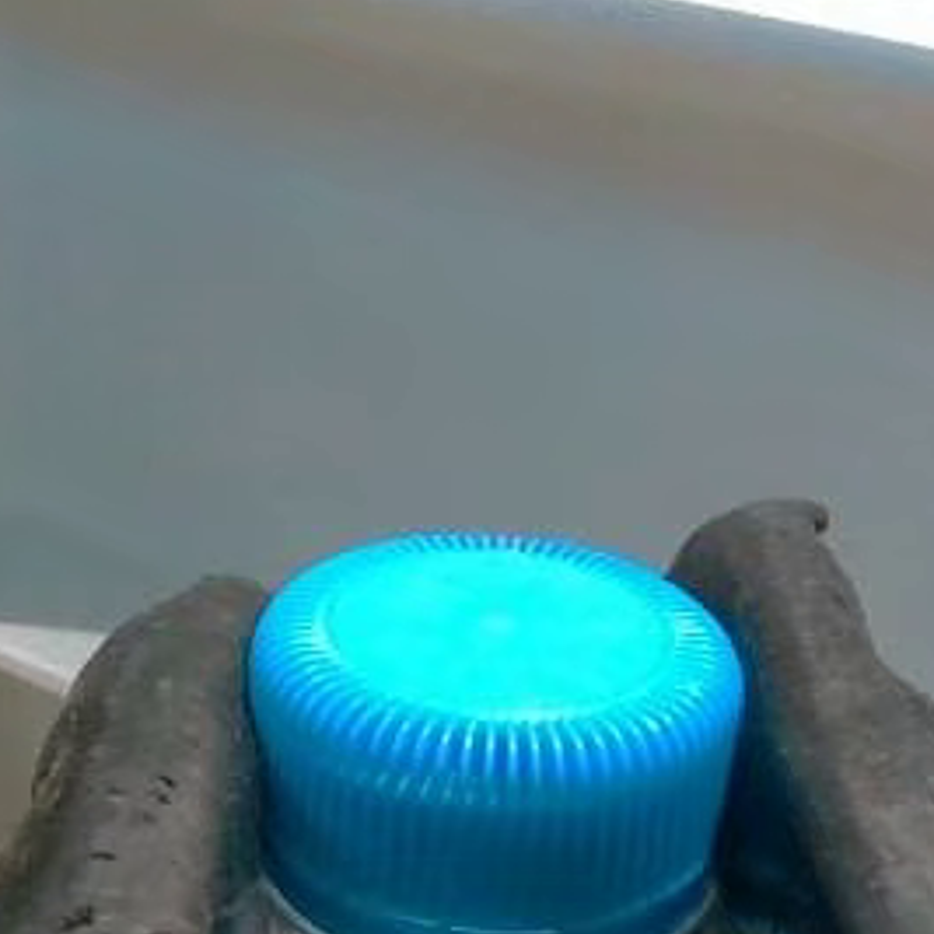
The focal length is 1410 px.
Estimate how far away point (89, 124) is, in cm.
36.3
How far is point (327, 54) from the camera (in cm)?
30.3
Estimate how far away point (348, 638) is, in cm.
8.3
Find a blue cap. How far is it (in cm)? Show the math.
Pixel: (494, 739)
Edge pixels: (258, 745), (730, 773)
Apparent span = √((730 - 258)² + (773 - 745)²) = 473 px
True span ≈ 2.7 cm
Depth = focal length · true span / apparent span = 1410 · 2.7 / 473 = 8.0 cm
